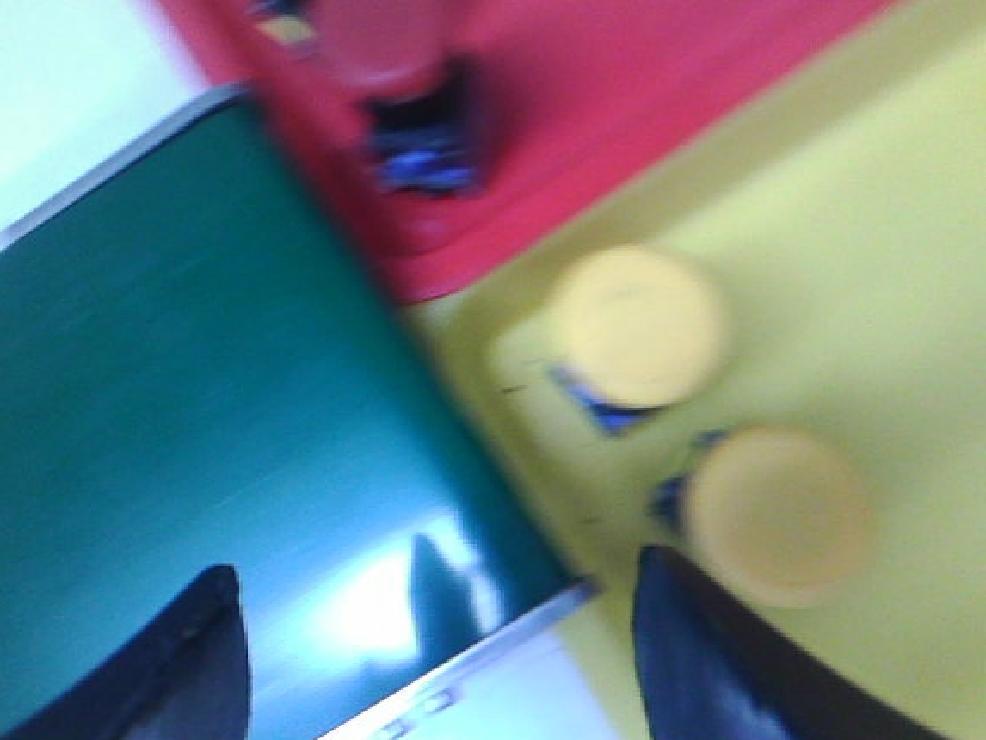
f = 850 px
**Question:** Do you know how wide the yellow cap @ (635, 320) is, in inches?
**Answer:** 1.5

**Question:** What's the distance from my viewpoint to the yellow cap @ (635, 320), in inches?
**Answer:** 7.6

